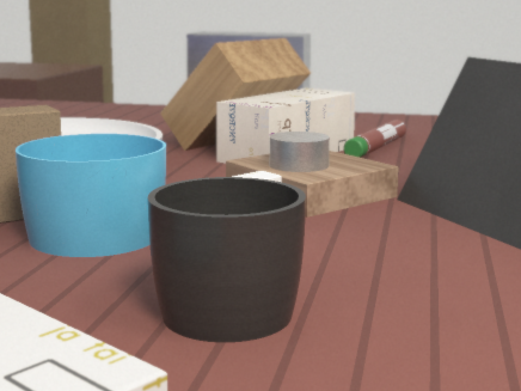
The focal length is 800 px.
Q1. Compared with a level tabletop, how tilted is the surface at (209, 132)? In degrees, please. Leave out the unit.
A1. 45

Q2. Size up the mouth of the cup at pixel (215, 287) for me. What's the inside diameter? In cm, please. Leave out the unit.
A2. 4.9

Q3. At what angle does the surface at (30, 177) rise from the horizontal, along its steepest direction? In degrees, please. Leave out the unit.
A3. 88

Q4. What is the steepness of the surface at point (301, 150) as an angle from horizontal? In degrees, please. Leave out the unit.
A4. 90

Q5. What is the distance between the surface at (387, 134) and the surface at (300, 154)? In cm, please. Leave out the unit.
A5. 17.3

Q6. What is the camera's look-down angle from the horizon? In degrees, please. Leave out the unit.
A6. 15

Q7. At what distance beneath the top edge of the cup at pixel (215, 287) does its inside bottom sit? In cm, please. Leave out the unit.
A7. 4.2

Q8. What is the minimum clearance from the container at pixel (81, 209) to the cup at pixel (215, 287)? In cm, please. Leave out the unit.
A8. 5.2

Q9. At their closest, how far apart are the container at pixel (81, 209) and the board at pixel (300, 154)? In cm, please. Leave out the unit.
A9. 6.7

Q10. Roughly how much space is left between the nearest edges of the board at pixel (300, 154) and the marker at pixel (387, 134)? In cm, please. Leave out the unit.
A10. 5.2

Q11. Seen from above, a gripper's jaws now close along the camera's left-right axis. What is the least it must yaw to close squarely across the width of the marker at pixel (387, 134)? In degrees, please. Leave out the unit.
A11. 28

